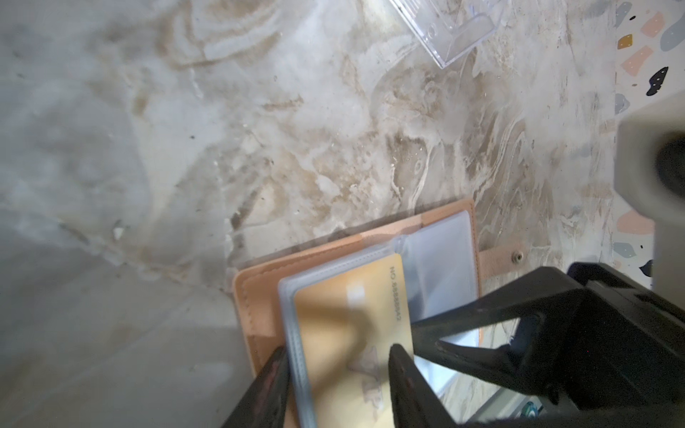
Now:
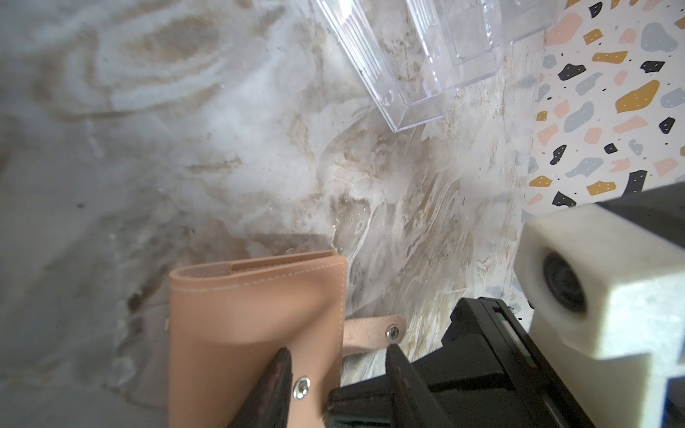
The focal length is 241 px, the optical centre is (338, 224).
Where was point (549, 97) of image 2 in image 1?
[632, 17]
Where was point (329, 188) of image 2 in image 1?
[383, 126]
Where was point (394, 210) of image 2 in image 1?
[453, 151]
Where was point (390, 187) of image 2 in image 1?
[445, 126]
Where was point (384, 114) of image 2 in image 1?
[429, 50]
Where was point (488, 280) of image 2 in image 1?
[579, 240]
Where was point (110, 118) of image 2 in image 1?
[205, 66]
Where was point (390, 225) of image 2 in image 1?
[451, 167]
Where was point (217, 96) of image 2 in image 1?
[278, 42]
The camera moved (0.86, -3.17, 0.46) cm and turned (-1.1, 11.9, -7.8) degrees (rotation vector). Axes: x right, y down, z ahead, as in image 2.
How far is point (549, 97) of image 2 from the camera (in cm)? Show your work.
Same point in image 1: (632, 17)
Lens distortion: small, but non-square pixels can throw off triangulation
Depth: about 55.1 cm
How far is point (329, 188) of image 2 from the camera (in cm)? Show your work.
Same point in image 1: (383, 126)
Lens distortion: small
Corrected for the turn = (383, 126) rotated by (1.1, -11.9, 7.8) degrees = (346, 126)
Disparity in y = 126 - 188 = -62 px
Pixels from centre = 126 - 224 = -98 px
Depth = (focal length * move down - pixels from centre * move ahead) / disparity = (241 * (-3.17) - (-98) * 0.46) / (-62) = (-763.97 - (-45.08)) / (-62) = -718.89 / (-62) = 11.6 cm
